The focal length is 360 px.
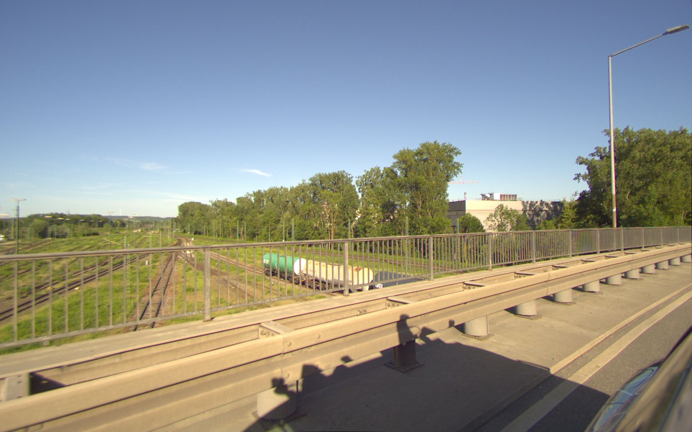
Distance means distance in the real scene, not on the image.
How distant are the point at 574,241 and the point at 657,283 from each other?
213 inches

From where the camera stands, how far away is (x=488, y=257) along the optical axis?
30.6 feet

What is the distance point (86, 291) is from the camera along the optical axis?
171ft

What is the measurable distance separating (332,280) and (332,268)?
164cm

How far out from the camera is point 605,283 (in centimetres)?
731

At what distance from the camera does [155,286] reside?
59.0 metres

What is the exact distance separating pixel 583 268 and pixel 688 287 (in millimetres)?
4202

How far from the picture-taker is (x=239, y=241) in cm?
512

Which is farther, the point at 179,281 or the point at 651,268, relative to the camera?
the point at 179,281

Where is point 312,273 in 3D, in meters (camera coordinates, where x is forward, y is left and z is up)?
(54.62, 4.39, -8.97)

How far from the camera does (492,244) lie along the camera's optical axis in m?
9.50

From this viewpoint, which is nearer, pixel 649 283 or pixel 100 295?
pixel 649 283

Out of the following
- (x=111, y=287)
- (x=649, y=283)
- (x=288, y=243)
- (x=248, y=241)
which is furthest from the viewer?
(x=111, y=287)

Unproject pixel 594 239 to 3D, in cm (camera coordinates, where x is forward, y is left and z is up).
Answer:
(1354, -959, -101)

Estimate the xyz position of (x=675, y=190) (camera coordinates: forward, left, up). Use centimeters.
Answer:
(6421, -6000, 361)

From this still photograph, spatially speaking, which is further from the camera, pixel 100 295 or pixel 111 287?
pixel 111 287

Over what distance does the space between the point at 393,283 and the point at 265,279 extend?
31044 mm

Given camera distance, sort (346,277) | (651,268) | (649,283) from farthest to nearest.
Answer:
(346,277), (651,268), (649,283)

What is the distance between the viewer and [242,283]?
59844 millimetres

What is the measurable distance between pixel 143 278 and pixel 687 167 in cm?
10772

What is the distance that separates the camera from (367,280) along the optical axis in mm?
45883

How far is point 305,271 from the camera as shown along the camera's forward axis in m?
56.4

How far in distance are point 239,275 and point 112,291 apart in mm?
21499
